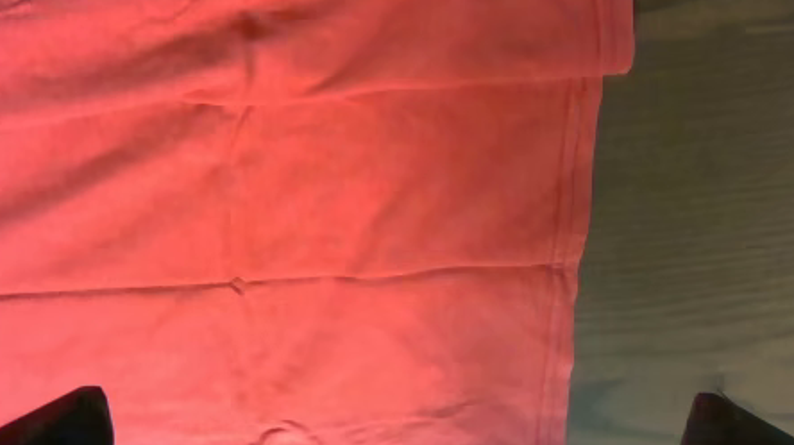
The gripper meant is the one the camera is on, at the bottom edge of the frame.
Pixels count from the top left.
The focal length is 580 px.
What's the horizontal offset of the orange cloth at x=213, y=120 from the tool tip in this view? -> Left 0.079 meters
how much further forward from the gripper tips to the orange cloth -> 0.170 meters
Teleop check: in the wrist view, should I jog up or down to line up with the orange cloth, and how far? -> Up 0.009 meters
